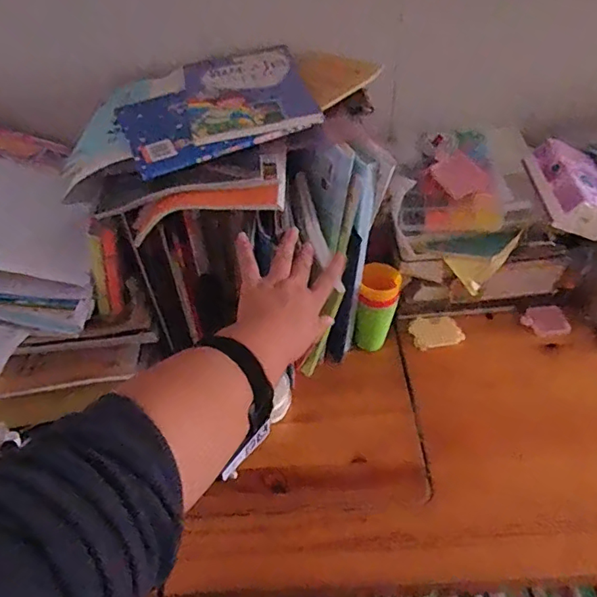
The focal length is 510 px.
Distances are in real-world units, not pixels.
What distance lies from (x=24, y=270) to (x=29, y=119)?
641 mm

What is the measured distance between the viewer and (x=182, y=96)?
64.4 cm

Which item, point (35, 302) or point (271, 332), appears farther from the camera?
point (35, 302)

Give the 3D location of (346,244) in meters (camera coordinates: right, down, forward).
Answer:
(0.058, -0.064, 0.605)

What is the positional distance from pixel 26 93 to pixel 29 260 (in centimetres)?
60.9

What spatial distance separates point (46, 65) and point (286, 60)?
0.61m

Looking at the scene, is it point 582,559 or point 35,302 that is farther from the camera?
point 35,302

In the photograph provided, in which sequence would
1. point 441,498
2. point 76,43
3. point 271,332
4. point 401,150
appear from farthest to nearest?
point 76,43 > point 401,150 > point 441,498 > point 271,332

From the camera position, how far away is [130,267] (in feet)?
2.04

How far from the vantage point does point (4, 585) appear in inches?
7.88

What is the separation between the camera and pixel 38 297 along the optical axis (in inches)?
24.22

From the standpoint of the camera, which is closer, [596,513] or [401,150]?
[596,513]

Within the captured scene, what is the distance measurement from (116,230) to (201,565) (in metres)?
0.38

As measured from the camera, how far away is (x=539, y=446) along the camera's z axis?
2.030ft

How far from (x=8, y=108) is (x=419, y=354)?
93.4 centimetres

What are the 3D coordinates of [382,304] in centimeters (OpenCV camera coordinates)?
(11.6, 0.9, 70.3)

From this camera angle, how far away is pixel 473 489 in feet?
1.93

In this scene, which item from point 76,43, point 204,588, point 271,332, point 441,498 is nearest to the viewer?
point 271,332

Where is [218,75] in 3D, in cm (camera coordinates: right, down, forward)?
(-10.5, -29.2, 66.5)

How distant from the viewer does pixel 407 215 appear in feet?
2.22

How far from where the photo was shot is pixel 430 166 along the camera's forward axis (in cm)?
71.4

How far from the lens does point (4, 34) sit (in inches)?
34.35

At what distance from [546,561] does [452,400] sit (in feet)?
0.70
